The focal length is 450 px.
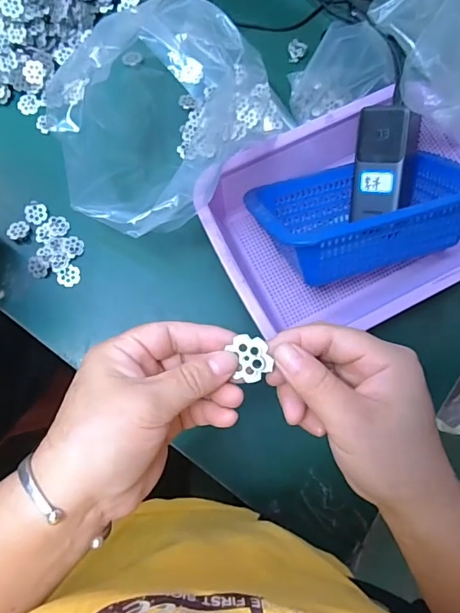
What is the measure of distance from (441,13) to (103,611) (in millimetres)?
560

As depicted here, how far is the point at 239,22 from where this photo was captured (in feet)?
1.956

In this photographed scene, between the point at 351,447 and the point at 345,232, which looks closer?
the point at 351,447

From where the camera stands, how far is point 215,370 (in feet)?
0.784

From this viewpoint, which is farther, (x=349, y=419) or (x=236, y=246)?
(x=236, y=246)

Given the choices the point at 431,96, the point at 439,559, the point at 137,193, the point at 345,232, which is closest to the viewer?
the point at 439,559

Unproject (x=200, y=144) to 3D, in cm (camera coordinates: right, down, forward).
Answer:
(-3.7, -20.0, 55.6)

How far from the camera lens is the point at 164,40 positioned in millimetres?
569

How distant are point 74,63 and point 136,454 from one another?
0.529 m

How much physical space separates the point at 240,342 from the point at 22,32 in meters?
0.518

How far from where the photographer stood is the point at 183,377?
230 millimetres

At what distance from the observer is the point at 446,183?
0.484m

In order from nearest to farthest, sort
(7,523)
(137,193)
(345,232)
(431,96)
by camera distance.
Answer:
(7,523) → (345,232) → (431,96) → (137,193)

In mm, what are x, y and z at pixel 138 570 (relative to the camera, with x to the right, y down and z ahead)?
(-48, 139, 241)

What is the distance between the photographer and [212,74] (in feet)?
1.867

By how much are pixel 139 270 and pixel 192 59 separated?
0.922ft

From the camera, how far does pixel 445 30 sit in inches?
18.12

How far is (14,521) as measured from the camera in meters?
0.203

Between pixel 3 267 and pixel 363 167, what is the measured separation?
0.421 m

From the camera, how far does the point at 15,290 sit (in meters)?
0.516

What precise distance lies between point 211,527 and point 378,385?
159 mm

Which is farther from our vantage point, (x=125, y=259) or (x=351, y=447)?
(x=125, y=259)

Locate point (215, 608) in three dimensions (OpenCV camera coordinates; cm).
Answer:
(-0.7, 13.2, 20.2)
